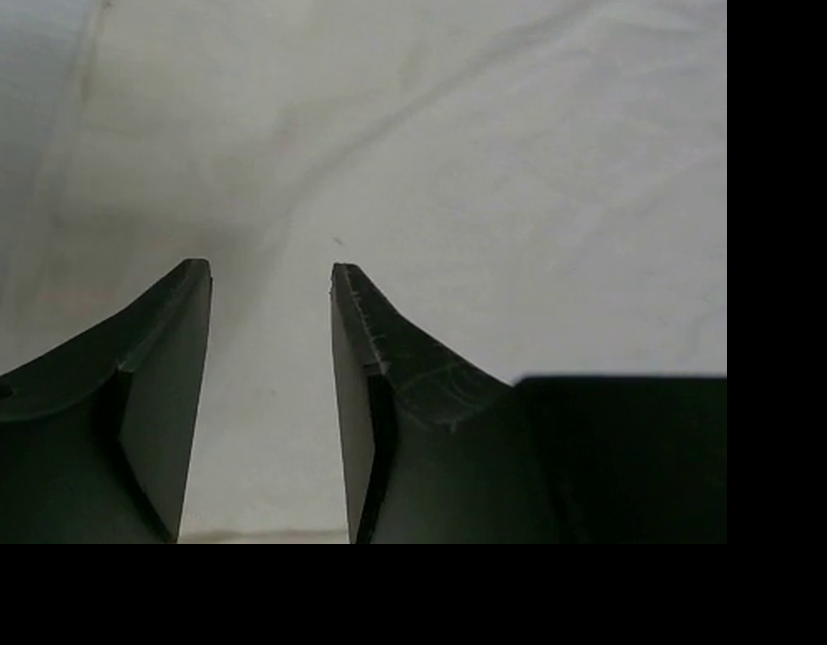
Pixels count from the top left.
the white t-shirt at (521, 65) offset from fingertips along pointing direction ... 0.102 metres
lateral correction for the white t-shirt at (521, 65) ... Right: 0.086 metres
